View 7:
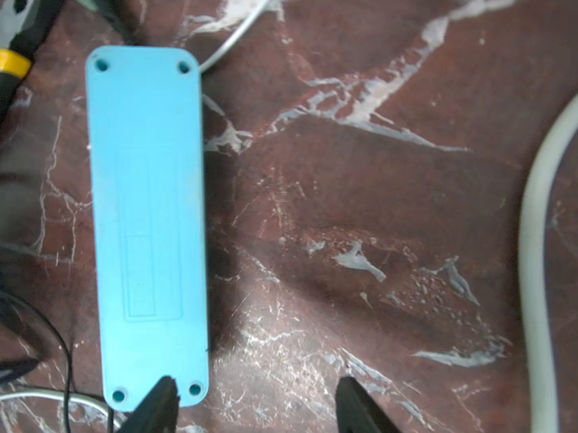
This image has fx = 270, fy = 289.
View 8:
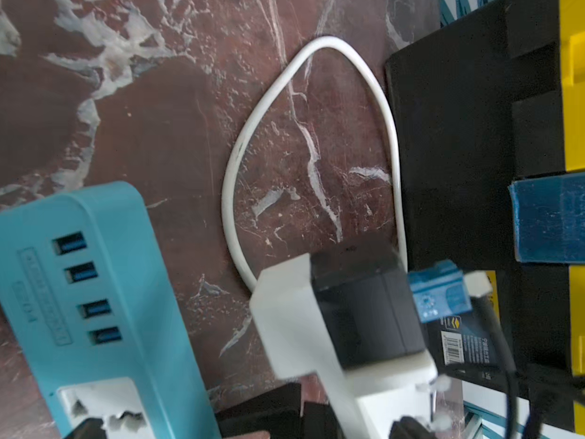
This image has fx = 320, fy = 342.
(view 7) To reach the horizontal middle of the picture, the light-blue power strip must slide right.
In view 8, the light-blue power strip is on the left.
